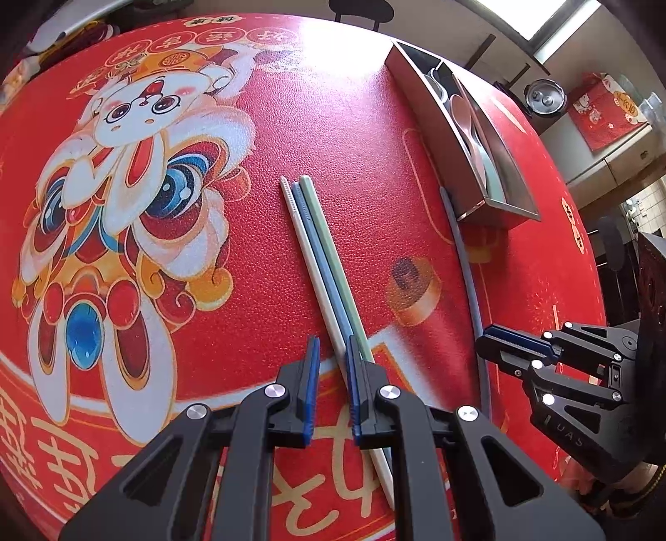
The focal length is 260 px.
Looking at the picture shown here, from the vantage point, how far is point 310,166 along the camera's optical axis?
0.16 m

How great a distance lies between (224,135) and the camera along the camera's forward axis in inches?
6.04

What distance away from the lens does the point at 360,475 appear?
4.49 inches

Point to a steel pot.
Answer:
(543, 97)

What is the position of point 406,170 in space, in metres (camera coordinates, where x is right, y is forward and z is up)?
(0.062, 0.189, 0.086)

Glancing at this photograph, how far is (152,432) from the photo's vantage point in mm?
92

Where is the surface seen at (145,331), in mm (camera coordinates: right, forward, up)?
(-98, 107, -28)

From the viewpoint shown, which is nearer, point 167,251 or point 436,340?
point 167,251

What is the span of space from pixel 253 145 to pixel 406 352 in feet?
0.56

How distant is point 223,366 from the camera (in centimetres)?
11.5

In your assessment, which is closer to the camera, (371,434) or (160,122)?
(371,434)

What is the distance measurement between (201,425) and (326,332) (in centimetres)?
8.5

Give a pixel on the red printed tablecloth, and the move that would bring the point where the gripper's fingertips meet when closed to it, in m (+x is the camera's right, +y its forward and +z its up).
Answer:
[354, 124], offset (0.020, 0.060, 0.165)

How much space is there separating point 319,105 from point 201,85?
0.12m

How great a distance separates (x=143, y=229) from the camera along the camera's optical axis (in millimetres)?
120

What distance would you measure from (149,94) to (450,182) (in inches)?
11.37

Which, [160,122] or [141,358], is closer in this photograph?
[141,358]

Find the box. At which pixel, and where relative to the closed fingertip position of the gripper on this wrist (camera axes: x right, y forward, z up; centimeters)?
(421, 108), offset (9.1, 7.7, 20.5)

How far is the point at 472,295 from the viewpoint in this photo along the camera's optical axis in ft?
0.55

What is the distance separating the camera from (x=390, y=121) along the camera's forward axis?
0.21 meters
